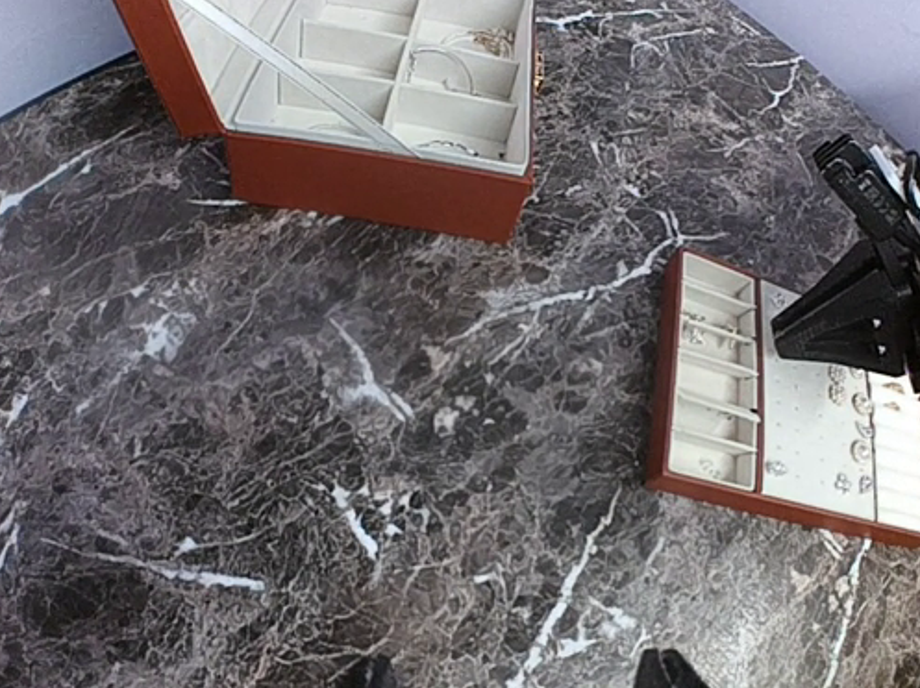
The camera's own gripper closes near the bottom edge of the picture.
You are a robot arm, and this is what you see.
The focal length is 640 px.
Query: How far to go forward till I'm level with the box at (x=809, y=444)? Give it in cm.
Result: Something like 22.8 cm.
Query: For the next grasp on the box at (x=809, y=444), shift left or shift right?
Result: Going by the photo, right.
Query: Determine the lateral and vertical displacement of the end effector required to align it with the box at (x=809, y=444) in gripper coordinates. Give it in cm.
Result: Move the gripper 17.6 cm right and 10.5 cm down.
